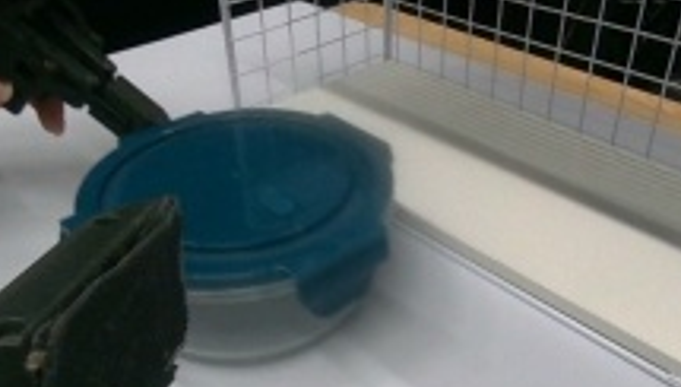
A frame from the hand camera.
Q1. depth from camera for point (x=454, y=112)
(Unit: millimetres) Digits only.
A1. 502

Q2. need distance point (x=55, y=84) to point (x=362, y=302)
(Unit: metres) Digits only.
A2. 0.19

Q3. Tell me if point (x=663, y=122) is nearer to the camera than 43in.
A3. Yes.

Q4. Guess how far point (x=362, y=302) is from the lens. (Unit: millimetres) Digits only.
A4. 353

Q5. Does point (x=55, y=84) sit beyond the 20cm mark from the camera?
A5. Yes.

